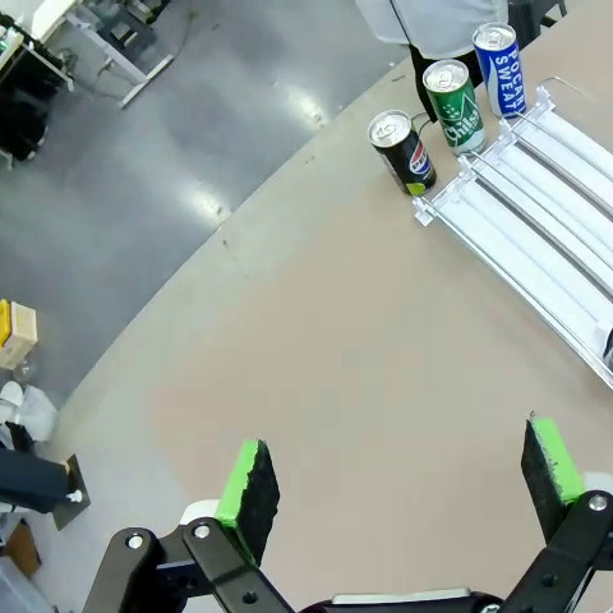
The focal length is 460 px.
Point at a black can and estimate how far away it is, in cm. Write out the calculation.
Position in the image: (391, 133)
Edge pixels: (385, 162), (422, 143)
Span in the image = √((422 - 385)² + (162 - 143)²) = 42 px
Actual span ≈ 4.8 cm
Distance from the camera = focal length × actual span / span in the image = 460 × 4.8 / 42 = 52.6 cm
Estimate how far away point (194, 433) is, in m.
0.61
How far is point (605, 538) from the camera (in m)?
0.08
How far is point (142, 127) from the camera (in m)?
2.50
